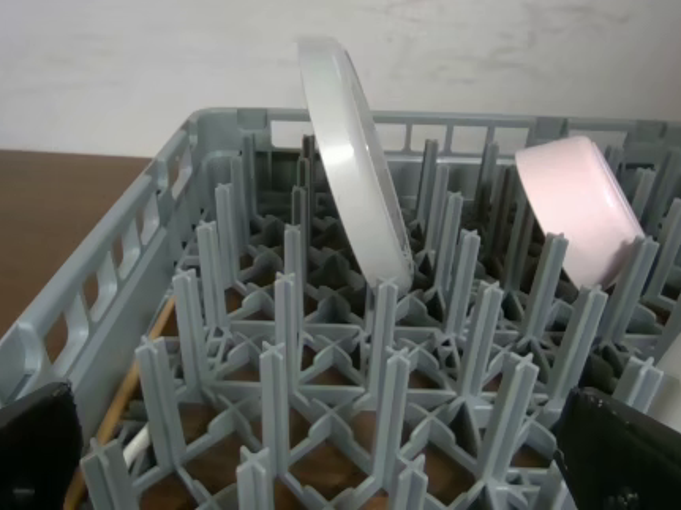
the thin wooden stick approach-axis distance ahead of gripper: 14.3 centimeters
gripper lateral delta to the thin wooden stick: 10.9 centimeters left
